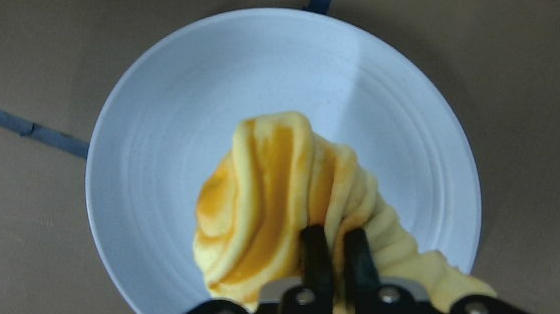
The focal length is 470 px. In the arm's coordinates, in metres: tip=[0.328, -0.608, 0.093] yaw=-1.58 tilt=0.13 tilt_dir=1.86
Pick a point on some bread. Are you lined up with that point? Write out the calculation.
Bread: pixel (277, 211)
Going straight down, the gripper lands at: (344, 173)
Error right in the picture ~ -0.016 m
Error up in the picture ~ 0.022 m, ignoring height (the point only appears below the landing spot because of the viewpoint)
Picture right, in the arm's axes = (cos(yaw), sin(yaw)) = (cos(-1.58), sin(-1.58)) = (-0.009, -1.000)
Picture up, in the arm's axes = (-sin(yaw), cos(yaw)) = (1.000, -0.009)
Move = error right * picture right + error up * picture up = -0.016 * (-0.009, -1.000) + 0.022 * (1.000, -0.009) = (0.022, 0.016) m
Target = tip + move = (0.328, -0.608) + (0.022, 0.016) = (0.350, -0.592) m
Distance to move = sqrt(0.022**2 + 0.016**2) = 0.027 m
Lined up (within 0.02 m)? 0.027 >= 0.02, so no
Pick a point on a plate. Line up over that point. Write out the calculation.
Plate: pixel (167, 139)
Going straight down, the gripper lands at: (344, 173)
Error right in the picture ~ -0.096 m
Error up in the picture ~ 0.019 m
Picture right, in the arm's axes = (cos(yaw), sin(yaw)) = (cos(-1.58), sin(-1.58)) = (-0.009, -1.000)
Picture up, in the arm's axes = (-sin(yaw), cos(yaw)) = (1.000, -0.009)
Move = error right * picture right + error up * picture up = -0.096 * (-0.009, -1.000) + 0.019 * (1.000, -0.009) = (0.020, 0.096) m
Target = tip + move = (0.328, -0.608) + (0.020, 0.096) = (0.348, -0.512) m
Distance to move = sqrt(0.020**2 + 0.096**2) = 0.098 m
Lined up already (within 0.02 m)? 0.098 >= 0.02, so no
